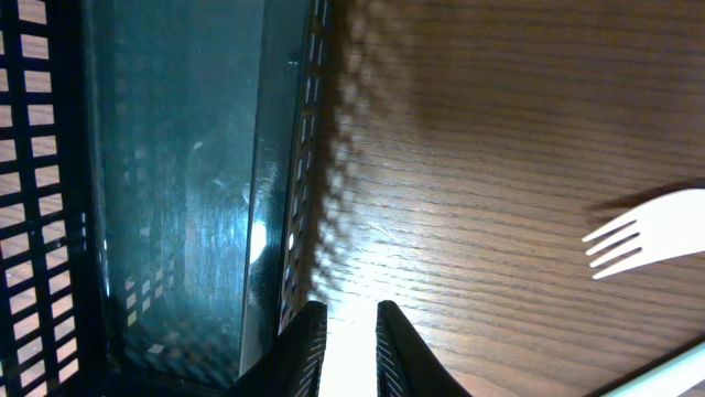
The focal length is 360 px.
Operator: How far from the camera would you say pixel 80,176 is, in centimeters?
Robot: 16.4 cm.
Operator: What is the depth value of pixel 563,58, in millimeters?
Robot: 128 mm.
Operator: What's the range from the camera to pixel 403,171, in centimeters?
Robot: 14.7 cm.
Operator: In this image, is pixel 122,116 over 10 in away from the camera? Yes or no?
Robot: No.
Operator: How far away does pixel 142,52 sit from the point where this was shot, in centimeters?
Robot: 14.9 cm.
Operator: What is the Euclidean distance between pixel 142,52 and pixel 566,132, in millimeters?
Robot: 173 mm.
